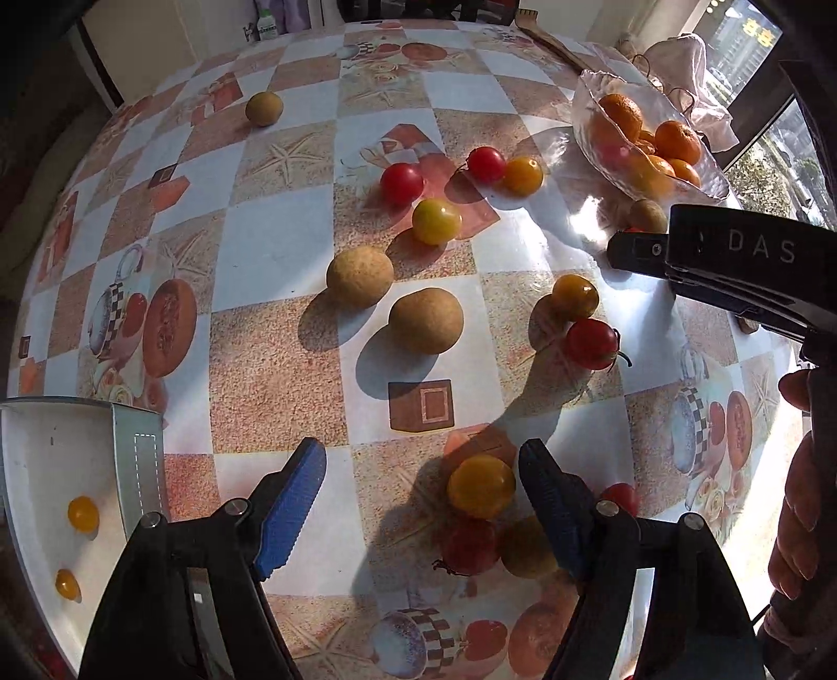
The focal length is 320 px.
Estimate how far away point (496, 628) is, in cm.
10.4
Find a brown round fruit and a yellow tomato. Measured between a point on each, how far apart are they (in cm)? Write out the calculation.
Brown round fruit: at (361, 274), depth ≈ 11.3 cm
Yellow tomato: at (481, 487), depth ≈ 10.4 cm
Offset in the image plane ≈ 8.6 cm
Depth offset = 11.3 - 10.4 = 0.9 cm
Total distance = √(offset in the image plane² + depth offset²) = √(8.6² + 0.9²) = 8.6 cm
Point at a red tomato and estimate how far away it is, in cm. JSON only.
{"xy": [402, 182], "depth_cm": 13.2}
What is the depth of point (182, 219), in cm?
14.2
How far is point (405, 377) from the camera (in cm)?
12.9
